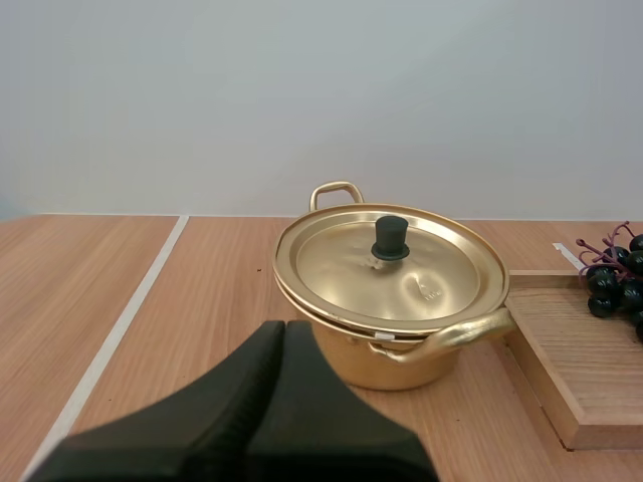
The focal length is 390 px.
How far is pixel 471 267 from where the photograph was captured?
0.951 feet

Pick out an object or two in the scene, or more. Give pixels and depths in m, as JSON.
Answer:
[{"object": "pot", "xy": [393, 301], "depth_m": 0.247}, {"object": "black knob", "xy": [391, 237], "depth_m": 0.273}]

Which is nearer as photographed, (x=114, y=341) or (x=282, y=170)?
(x=114, y=341)

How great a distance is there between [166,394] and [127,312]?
10.3cm

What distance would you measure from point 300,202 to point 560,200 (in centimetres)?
33.4

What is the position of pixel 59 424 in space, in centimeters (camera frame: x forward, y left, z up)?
(24.6, 17.1, -11.7)

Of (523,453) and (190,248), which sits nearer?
(523,453)

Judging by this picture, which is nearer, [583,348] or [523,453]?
[523,453]

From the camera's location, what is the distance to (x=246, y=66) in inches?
16.02

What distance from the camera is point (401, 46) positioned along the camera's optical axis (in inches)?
15.76

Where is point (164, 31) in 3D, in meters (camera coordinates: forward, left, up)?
(0.387, 0.165, 0.209)

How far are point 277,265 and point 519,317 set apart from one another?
197 mm

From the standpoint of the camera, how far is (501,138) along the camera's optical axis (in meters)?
0.46

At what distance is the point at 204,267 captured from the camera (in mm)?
399

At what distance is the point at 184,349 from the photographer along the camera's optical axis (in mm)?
303

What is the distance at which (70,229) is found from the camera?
45.6 cm

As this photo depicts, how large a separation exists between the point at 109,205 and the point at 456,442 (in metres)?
0.46

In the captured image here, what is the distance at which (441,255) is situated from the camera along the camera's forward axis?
0.971ft
